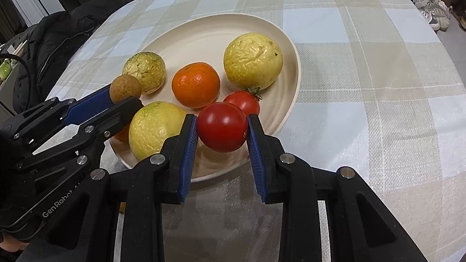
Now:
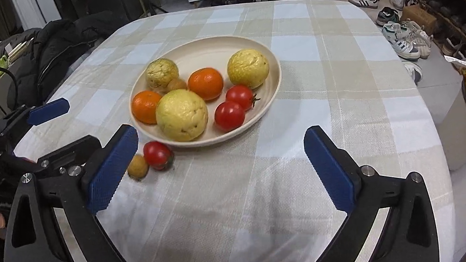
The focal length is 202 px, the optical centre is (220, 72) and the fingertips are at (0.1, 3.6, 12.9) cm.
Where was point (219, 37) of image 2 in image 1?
[216, 15]
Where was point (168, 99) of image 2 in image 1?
[139, 119]
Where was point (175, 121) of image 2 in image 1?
[147, 154]
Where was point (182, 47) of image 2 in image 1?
[172, 31]
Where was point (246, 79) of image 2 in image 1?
[250, 79]
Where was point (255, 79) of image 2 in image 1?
[263, 78]
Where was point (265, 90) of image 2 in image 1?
[277, 91]
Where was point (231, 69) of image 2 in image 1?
[228, 65]
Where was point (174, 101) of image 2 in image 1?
[145, 122]
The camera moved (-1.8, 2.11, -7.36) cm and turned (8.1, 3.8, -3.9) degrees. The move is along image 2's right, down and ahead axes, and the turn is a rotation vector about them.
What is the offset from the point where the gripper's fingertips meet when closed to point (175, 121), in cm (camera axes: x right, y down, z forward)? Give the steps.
Same point in image 1: (147, 154)
Lens distortion: significant, but it mostly cancels in the depth
With the camera's turn undone = (147, 154) rotated by (-8.1, -3.8, 3.9) degrees = (118, 186)
Shift in y = 186 − 121 = 65 px
Pixels from centre = 186 − 72 = 114 px
Depth = (focal length × move down − pixels from centre × move ahead) ÷ shift = (202 × 2.11 − 114 × (-7.36)) ÷ 65 = (426.22 − (-839.04)) ÷ 65 = 1265.26 ÷ 65 = 19.5 cm
Right of the camera ≈ -4.5 cm
Down from the camera ≈ 4.9 cm
Offset = (right, down, depth) − fingertips = (-4.5, 4.9, 19.5) − (0.1, 3.6, 12.9) = (-4.6, 1.3, 6.6) cm
If I closed now, would that point be between the fingertips? no
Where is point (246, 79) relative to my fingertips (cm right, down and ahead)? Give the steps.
Same point in image 1: (250, 79)
Lens distortion: small
With the camera's turn undone = (250, 79) rotated by (-8.1, -3.8, 3.9) degrees = (235, 109)
Shift in y = 109 − 79 = 30 px
Pixels from centre = 109 − 72 = 37 px
Depth = (focal length × move down − pixels from centre × move ahead) ÷ shift = (202 × 2.11 − 37 × (-7.36)) ÷ 30 = (426.22 − (-272.32)) ÷ 30 = 698.54 ÷ 30 = 23.3 cm
Right of the camera = (x − centre x) × depth ÷ focal length = (246 − 220) × 23.3 ÷ 202 = 3.0 cm
Down from the camera = (y − centre y) × depth ÷ focal length = (79 − 72) × 23.3 ÷ 202 = 0.8 cm
Offset = (right, down, depth) − fingertips = (3.0, 0.8, 23.3) − (0.1, 3.6, 12.9) = (2.9, -2.8, 10.4) cm
If I closed now, would that point be between the fingertips? no
